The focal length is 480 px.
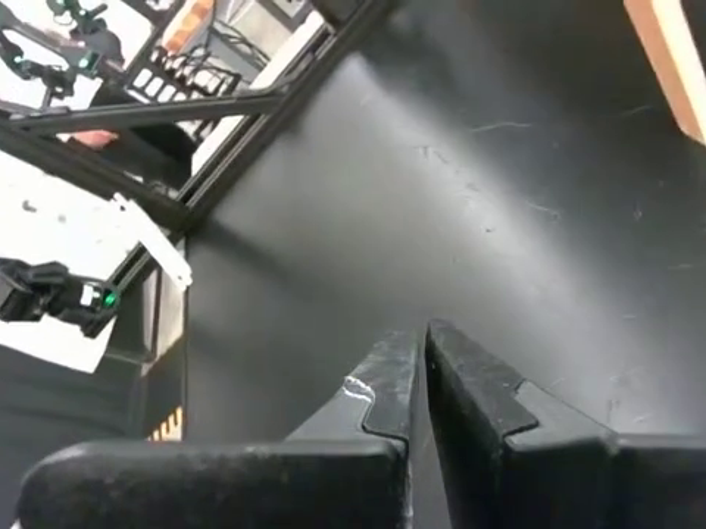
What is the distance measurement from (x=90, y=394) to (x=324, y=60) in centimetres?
208.0

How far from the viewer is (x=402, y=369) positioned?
77 millimetres

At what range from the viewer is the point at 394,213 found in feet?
1.28

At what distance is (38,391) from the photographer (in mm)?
2036

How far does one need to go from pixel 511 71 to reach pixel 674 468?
0.38m

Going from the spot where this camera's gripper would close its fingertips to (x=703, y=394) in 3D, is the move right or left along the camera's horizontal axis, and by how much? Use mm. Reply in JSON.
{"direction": "right", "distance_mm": 132}

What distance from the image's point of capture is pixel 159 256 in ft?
2.06

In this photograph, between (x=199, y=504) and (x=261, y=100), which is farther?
(x=261, y=100)

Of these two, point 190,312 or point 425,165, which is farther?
point 190,312

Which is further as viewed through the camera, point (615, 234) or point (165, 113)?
point (165, 113)

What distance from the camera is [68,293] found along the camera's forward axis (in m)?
0.75

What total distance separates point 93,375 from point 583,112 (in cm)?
239.2

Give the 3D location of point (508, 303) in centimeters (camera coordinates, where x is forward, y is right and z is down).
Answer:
(28.0, 9.3, 2.3)

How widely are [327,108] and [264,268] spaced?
8.00 inches

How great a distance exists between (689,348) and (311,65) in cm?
52.2

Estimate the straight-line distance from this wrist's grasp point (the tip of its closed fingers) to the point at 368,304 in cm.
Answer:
26.0

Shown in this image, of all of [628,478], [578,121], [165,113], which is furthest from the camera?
[165,113]

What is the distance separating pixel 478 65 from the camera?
0.39 m

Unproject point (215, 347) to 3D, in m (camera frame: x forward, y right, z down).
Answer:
(0.514, -0.144, 0.087)

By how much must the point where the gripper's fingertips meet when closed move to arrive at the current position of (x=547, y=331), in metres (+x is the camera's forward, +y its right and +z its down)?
(0.147, 0.089, 0.019)

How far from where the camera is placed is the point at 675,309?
8.41 inches

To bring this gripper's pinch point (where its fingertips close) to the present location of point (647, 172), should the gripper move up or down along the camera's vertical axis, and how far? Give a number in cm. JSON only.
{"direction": "up", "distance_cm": 6.8}

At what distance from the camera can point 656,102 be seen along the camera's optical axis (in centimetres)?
26.2

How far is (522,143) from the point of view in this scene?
32.3 cm

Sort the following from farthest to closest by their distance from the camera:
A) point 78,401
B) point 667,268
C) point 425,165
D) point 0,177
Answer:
point 0,177, point 78,401, point 425,165, point 667,268

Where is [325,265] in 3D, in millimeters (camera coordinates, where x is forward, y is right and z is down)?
(430, -23, 0)

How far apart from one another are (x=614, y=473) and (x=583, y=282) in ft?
0.79
